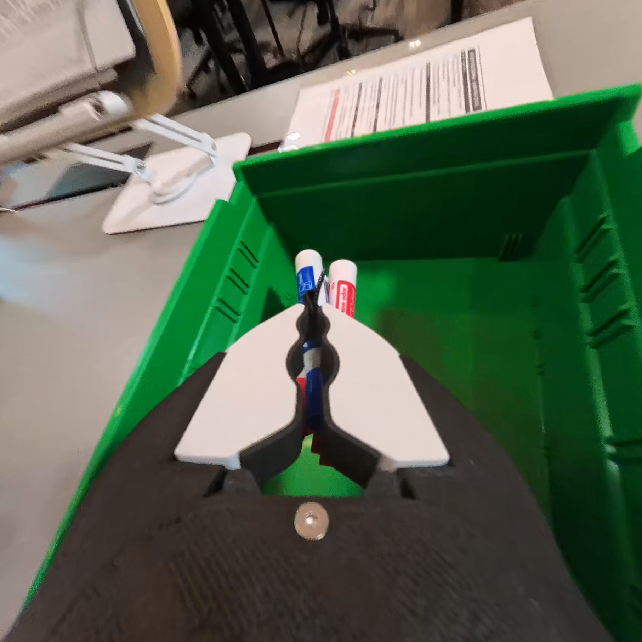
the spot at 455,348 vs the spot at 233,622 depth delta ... 15.8 centimeters
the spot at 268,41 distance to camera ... 237.6 centimeters
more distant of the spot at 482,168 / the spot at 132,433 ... the spot at 482,168
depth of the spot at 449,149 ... 16.0 centimeters
